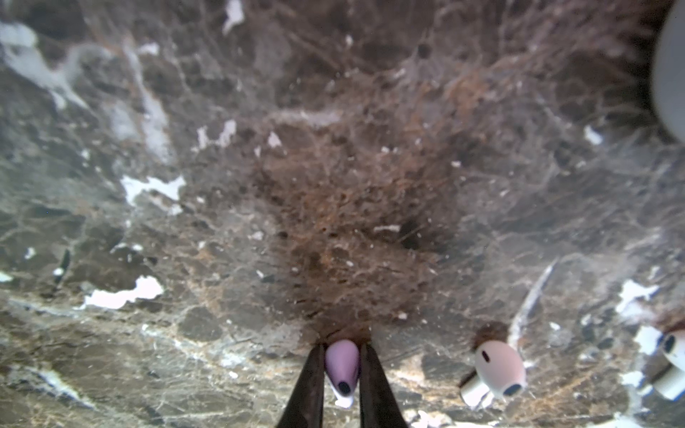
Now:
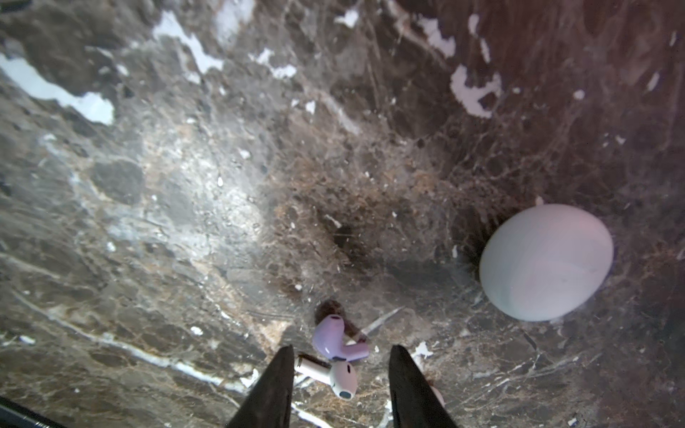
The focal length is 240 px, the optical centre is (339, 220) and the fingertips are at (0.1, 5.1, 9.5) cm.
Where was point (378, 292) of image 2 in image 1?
[506, 263]
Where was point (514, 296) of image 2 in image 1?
out of view
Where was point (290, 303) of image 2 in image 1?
[406, 335]
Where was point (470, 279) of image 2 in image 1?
[655, 152]
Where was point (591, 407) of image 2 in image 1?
out of view
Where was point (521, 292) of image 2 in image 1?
out of view
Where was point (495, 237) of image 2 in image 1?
[658, 54]
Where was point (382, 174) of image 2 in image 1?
[403, 133]
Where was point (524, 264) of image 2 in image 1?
out of view
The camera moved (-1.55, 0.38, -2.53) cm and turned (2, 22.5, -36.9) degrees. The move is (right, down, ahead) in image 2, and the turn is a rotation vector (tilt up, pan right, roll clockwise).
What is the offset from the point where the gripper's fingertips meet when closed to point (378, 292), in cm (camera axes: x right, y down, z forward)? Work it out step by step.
Same point in image 1: (506, 263)
Lens distortion: small
With the camera's turn undone = (506, 263) rotated by (-2, -22.5, 36.9) degrees = (347, 318)
Parallax in x = 347 - 378 = -31 px
Pixels from centre = 347 - 339 = 8 px
Depth = (focal length · move right - pixels from centre · move ahead) / parallax = (240 · (-1.55) - 8 · (-2.53)) / (-31) = (-372 - (-20.24)) / (-31) = -351.76 / (-31) = 11.3 cm
Right of the camera ≈ 1.9 cm
Down from the camera ≈ 3.2 cm
From the fingertips = (right, down, depth) - fingertips = (1.9, 3.2, 11.3) - (0.1, 5.1, 9.5) = (1.8, -1.9, 1.8) cm
Would closing now pinch that exact spot? no
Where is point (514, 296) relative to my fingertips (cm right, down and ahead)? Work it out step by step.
Same point in image 1: out of view, so can't triangulate
Depth by eye ≈ 9.9 cm
Right of the camera ≈ 7.2 cm
Down from the camera ≈ 2.9 cm
From the fingertips = (right, down, depth) - fingertips = (7.2, 2.9, 9.9) - (0.1, 5.1, 9.5) = (7.1, -2.2, 0.4) cm
Would closing now pinch that exact spot? no
